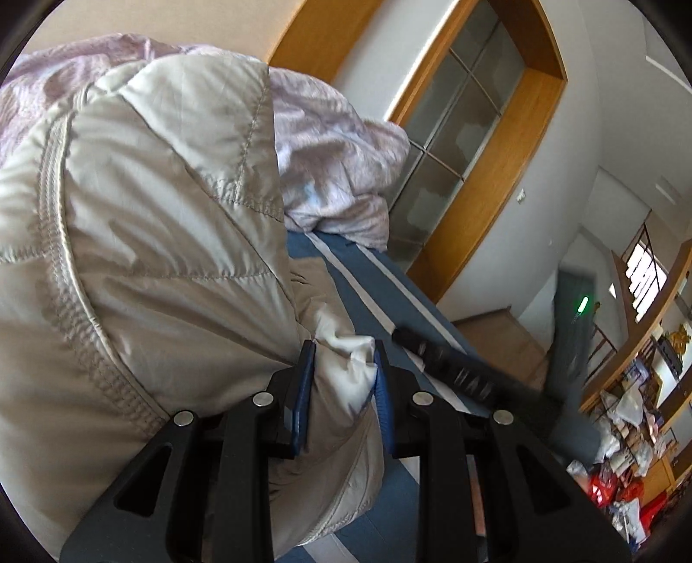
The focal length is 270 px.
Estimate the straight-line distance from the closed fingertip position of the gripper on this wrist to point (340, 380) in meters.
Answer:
0.03

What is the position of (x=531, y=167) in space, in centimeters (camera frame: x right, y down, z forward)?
(106.6, -65.2, 114.3)

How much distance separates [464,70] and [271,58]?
1.02 meters

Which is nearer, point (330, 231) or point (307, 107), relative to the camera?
point (307, 107)

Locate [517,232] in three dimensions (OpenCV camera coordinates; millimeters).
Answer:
(1230, -346, 1581)

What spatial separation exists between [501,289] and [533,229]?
2.334 feet

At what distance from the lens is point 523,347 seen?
8.727ft

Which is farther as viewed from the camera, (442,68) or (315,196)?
(442,68)

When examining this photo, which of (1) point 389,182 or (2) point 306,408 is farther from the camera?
(1) point 389,182

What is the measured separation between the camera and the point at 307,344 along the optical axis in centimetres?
10.7

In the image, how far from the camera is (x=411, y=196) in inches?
51.22

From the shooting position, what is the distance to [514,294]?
2.62m

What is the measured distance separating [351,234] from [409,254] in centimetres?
110.7

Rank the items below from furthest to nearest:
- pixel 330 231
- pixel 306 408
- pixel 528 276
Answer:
pixel 528 276 → pixel 330 231 → pixel 306 408

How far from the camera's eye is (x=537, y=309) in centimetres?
324.8

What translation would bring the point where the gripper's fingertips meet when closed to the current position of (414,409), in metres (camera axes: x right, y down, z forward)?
(0.021, 0.004, -0.059)

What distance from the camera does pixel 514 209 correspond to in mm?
1342

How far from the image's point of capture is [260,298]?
94mm

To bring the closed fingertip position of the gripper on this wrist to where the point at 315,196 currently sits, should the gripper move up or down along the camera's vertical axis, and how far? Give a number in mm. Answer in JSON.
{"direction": "up", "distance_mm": 198}

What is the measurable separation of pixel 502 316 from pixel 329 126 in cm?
341.3

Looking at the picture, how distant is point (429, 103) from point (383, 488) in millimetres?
1281

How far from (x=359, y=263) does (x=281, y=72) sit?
398mm

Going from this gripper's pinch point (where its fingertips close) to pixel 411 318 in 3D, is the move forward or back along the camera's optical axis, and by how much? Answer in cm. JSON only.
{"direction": "forward", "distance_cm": 32.4}

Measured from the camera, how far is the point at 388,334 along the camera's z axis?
1.262 ft

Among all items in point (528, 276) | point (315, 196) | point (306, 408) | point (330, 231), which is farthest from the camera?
point (528, 276)

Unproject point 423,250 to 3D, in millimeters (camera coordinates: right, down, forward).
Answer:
(503, -195, 1644)

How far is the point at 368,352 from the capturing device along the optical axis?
107 millimetres
